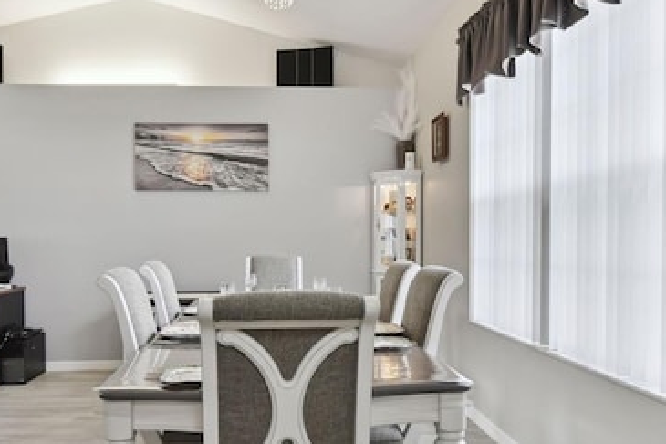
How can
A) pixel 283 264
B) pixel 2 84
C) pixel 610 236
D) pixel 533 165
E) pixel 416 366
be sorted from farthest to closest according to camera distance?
pixel 2 84 → pixel 283 264 → pixel 533 165 → pixel 610 236 → pixel 416 366

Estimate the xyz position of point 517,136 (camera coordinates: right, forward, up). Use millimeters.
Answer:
(1005, 3118, 470)

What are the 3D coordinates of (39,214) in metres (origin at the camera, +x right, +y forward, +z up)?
(-2.76, 5.06, 0.07)

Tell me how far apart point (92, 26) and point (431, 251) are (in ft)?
12.7

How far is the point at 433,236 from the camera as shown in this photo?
4.59 meters

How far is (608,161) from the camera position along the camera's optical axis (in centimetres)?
223

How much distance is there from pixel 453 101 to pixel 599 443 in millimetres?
2573

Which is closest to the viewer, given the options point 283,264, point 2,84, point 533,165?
point 533,165

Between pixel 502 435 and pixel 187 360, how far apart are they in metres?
2.14

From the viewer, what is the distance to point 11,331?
4606 mm

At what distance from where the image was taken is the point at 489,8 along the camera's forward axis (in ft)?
10.4

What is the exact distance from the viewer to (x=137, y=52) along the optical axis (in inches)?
211

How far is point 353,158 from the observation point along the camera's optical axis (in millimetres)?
5373

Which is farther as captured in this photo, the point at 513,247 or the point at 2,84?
the point at 2,84

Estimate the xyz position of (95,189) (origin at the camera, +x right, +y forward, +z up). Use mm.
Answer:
(-2249, 5125, 310)

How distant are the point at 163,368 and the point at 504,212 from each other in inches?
88.2

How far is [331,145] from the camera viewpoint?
535 cm

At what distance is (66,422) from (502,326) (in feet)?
9.44

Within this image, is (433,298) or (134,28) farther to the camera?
(134,28)

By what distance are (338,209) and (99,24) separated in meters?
2.95

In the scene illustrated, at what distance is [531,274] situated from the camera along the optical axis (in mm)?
2961

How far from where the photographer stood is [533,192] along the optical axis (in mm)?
2961
